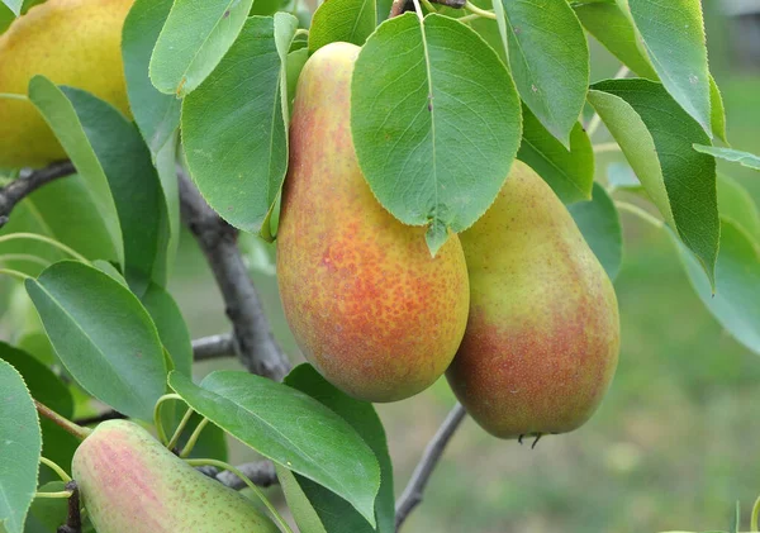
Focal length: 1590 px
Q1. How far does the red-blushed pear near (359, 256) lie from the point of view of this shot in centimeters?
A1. 47.8 cm

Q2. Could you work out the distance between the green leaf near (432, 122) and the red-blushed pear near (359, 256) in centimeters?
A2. 4.6 cm

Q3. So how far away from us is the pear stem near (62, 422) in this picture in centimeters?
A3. 52.3 cm

